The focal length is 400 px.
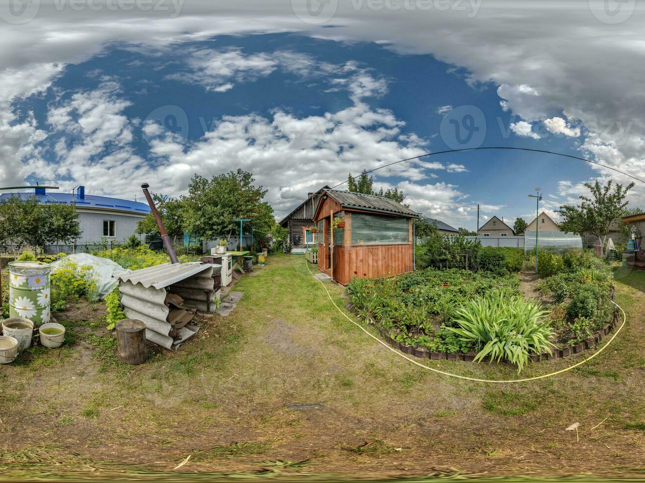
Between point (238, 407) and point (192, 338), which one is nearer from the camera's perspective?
point (238, 407)

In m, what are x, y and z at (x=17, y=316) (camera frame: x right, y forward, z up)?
(-5.82, 7.03, -1.43)

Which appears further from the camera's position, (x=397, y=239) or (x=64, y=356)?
(x=397, y=239)

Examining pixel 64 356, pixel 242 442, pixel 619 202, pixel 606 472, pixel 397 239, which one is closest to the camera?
pixel 606 472

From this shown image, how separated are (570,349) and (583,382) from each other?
966 mm

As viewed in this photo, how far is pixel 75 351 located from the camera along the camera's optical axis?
6.65m

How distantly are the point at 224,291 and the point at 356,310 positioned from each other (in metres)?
4.19

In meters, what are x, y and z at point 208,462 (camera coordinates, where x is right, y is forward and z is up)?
(-0.94, 3.22, -1.82)

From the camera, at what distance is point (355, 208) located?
12758 mm

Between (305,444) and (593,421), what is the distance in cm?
341

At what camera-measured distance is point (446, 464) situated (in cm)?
347

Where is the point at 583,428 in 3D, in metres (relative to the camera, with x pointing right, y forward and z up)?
(2.87, 4.89, -2.10)

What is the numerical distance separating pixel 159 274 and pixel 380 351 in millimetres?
4368

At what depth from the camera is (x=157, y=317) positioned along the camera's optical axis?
6.93m

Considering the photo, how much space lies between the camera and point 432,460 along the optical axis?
11.8ft

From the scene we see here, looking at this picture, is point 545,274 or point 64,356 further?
point 545,274

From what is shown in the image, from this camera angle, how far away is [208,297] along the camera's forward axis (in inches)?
353

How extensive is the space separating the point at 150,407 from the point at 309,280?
8.47 meters

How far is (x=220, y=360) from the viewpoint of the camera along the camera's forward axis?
6.85 metres

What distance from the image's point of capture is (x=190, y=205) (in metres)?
22.3

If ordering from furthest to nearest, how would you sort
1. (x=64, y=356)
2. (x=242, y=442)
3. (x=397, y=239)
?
(x=397, y=239) > (x=64, y=356) > (x=242, y=442)

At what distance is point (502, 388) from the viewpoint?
5993mm

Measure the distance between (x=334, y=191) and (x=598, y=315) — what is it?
26.1 ft
